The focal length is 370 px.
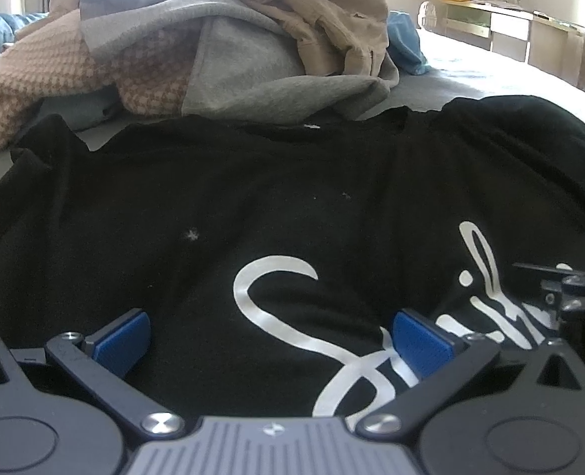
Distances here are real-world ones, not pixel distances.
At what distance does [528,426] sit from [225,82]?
330 mm

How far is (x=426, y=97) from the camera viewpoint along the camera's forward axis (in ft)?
1.348

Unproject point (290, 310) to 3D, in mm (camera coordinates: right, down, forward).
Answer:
(-1, 29, 146)

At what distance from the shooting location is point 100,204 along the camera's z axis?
0.190 m

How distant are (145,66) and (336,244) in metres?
0.289

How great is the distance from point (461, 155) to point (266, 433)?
0.250 m

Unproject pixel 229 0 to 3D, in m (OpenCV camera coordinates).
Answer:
(-0.062, -0.241, 0.323)

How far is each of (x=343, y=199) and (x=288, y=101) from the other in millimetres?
148

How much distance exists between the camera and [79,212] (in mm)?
183

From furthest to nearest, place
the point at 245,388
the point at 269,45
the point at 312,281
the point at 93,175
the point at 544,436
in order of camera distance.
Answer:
1. the point at 269,45
2. the point at 93,175
3. the point at 312,281
4. the point at 245,388
5. the point at 544,436

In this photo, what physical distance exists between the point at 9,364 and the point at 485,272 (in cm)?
19.4

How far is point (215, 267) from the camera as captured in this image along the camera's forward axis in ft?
0.534

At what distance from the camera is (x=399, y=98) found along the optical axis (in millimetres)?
401

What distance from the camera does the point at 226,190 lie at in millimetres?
204

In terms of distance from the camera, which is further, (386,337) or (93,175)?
(93,175)

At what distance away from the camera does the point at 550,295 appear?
0.499ft

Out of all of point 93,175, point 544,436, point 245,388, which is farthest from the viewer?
point 93,175

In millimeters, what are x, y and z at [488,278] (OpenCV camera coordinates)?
(98, 21, 168)

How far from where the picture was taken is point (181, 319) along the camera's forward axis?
0.142 meters

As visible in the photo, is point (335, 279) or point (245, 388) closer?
point (245, 388)

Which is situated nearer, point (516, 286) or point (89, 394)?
point (89, 394)

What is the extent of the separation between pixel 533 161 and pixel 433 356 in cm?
22.3

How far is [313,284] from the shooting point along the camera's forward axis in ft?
0.510
